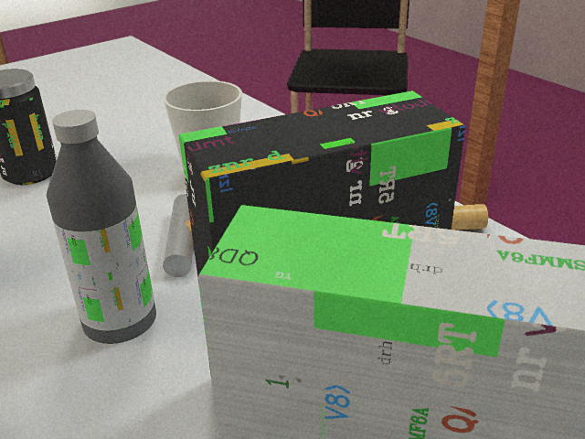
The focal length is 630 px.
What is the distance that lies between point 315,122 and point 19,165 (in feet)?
1.585

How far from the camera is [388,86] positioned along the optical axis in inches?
89.35

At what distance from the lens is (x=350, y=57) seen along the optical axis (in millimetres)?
2543

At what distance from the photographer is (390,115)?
39.1cm

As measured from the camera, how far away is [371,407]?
0.270 metres

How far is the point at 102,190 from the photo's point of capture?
0.457 meters

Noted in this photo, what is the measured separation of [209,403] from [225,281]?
0.816 feet

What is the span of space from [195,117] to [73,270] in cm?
25.0

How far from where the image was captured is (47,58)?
45.11 inches

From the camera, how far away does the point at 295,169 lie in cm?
34.8

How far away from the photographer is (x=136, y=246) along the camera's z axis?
1.635 ft

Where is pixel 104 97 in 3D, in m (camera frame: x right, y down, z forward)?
(-0.293, -0.191, 0.983)

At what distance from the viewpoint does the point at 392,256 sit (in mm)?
261

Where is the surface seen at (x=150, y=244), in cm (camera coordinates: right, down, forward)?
(-14.6, 2.6, 64.5)

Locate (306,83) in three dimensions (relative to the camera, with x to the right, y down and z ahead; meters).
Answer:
(0.052, -0.496, 2.312)

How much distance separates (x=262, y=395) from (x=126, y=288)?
251 millimetres
